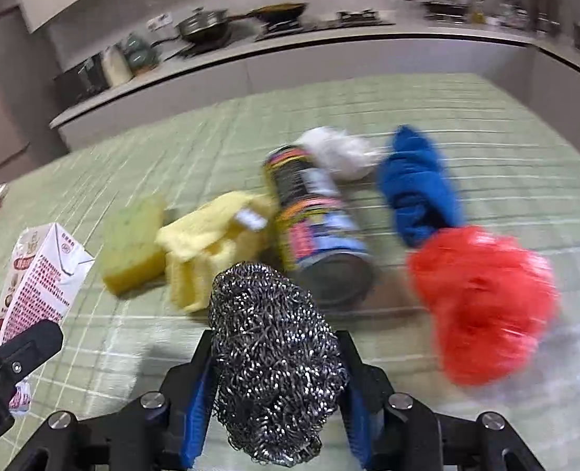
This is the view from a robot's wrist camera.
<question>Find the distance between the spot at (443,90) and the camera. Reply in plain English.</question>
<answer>The spot at (443,90) appears at a camera distance of 16.6 in.</answer>
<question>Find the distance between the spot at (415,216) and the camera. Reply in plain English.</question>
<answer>The spot at (415,216) appears at a camera distance of 7.9 in.</answer>
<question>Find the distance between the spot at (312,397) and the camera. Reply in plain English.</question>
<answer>The spot at (312,397) appears at a camera distance of 3.0 in.</answer>
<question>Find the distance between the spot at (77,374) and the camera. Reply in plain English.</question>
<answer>The spot at (77,374) appears at a camera distance of 7.0 in.</answer>
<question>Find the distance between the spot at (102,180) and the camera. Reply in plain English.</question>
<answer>The spot at (102,180) appears at a camera distance of 16.1 in.</answer>
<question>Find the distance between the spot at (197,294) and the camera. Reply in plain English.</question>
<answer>The spot at (197,294) appears at a camera distance of 7.1 in.</answer>
